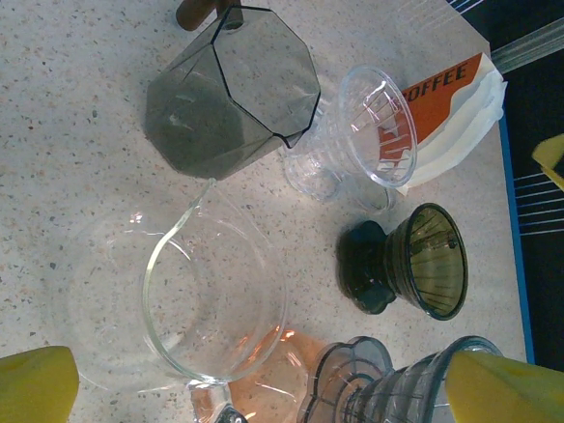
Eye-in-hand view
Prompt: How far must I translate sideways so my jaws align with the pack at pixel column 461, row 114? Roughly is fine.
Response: Estimate: 21 cm right.

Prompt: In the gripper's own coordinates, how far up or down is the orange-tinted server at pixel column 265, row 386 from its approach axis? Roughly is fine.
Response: Move the gripper 18 cm down.

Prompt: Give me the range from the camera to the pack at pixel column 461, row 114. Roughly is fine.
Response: Around 39 cm.

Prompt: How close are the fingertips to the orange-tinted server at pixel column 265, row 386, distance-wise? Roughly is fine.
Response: I estimate 23 cm.

